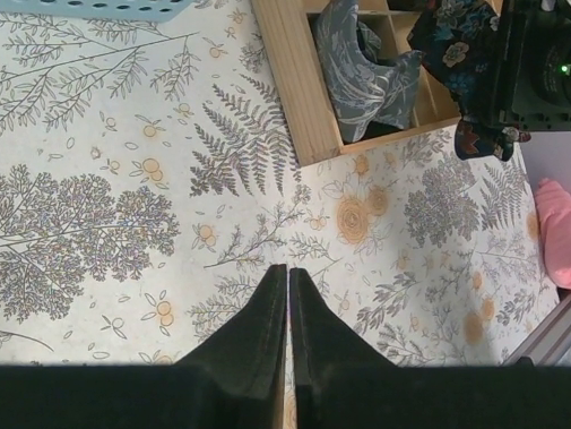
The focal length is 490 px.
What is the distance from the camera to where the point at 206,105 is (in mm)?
365

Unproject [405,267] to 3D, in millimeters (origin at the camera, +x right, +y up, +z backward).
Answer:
(121, -53, -485)

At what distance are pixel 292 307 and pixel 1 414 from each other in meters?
0.079

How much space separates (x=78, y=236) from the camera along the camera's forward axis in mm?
297

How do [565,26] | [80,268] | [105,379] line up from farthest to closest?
[565,26] > [80,268] > [105,379]

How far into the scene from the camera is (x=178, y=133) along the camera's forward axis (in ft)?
1.142

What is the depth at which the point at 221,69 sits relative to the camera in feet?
1.237

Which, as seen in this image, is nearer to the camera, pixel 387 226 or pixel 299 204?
pixel 299 204

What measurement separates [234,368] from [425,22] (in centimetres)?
46.7

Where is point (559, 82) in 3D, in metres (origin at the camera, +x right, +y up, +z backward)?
(0.181, 0.088, -0.315)

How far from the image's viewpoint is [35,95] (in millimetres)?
292

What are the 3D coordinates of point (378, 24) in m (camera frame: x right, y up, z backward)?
(0.085, 0.173, -0.440)

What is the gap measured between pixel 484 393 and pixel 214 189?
33.6 cm

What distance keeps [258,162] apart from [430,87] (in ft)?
0.861

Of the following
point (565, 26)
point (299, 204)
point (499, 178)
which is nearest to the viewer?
point (565, 26)

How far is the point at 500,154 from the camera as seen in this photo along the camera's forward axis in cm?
42.2

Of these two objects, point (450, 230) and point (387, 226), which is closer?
point (387, 226)

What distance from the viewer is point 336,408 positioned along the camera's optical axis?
3.4 cm

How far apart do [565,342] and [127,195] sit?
2.171 ft

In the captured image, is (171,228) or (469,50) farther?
(469,50)

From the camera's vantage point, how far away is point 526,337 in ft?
2.040

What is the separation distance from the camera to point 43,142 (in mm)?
291

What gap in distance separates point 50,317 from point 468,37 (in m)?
0.405
